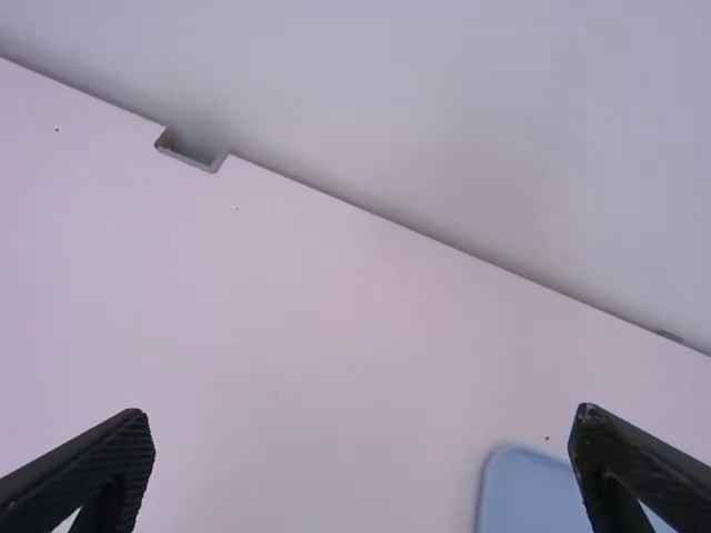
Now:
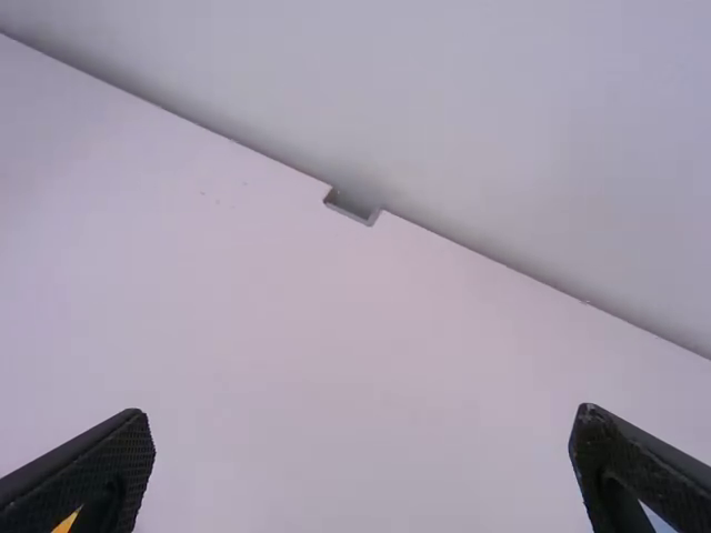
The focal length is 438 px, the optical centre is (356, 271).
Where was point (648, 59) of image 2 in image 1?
out of view
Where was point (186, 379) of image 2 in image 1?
out of view
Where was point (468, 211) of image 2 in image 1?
[325, 153]
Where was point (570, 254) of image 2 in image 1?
[433, 196]
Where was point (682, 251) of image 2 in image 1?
[536, 188]
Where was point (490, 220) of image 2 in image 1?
[349, 162]
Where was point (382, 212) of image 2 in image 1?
[229, 157]
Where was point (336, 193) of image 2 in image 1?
[169, 134]
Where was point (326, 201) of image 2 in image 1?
[158, 145]
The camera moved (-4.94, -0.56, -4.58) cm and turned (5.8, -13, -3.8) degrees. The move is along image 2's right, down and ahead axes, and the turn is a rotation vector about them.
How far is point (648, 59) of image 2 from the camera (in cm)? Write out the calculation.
In image 1: out of view, so can't triangulate
Depth by eye ≈ 31.2 cm
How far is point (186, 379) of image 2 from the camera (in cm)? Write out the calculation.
In image 1: out of view, so can't triangulate
Depth by eye ≈ 38.1 cm
